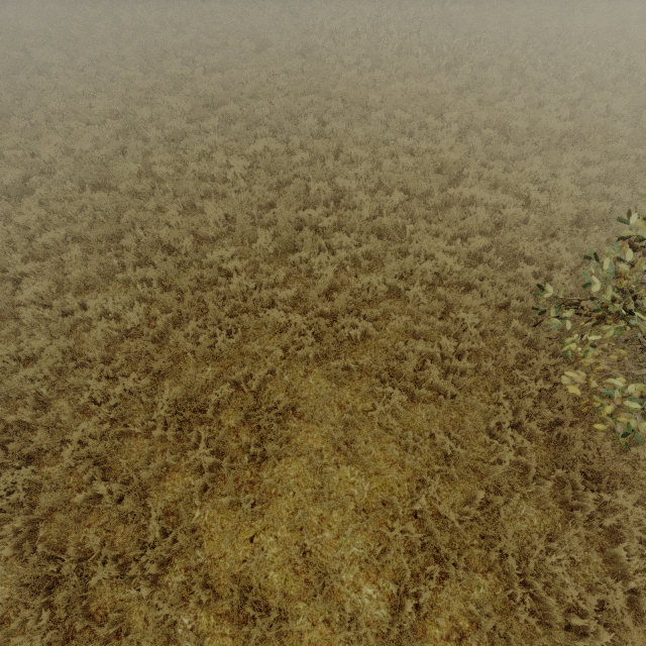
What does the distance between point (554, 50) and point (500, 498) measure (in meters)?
20.4

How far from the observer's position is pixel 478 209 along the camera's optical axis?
8.27 metres

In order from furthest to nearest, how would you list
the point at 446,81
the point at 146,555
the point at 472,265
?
1. the point at 446,81
2. the point at 472,265
3. the point at 146,555

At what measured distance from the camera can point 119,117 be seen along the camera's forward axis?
12703 millimetres

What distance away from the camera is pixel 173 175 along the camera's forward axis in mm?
9945

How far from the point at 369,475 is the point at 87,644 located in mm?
4208

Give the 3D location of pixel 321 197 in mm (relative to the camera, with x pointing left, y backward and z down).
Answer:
(42, -8977, -3492)

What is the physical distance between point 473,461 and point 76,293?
916 cm

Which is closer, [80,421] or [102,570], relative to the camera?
[102,570]

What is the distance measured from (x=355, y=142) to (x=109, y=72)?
12.2m

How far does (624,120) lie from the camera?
11508mm

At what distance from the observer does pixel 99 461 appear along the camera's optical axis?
208 inches

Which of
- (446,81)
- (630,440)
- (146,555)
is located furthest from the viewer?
(446,81)

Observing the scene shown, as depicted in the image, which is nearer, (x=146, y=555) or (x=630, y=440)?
(x=146, y=555)

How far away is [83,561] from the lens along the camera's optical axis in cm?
461

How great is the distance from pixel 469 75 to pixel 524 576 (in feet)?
56.5

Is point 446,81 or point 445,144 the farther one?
point 446,81

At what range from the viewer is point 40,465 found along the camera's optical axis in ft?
17.9

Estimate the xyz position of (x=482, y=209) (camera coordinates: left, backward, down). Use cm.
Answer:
(-405, -818, -288)

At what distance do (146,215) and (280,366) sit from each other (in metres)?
5.88

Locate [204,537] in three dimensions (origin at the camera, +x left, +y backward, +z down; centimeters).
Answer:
(178, -484, 322)

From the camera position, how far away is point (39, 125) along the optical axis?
11.7 meters

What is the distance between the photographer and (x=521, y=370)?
623 cm
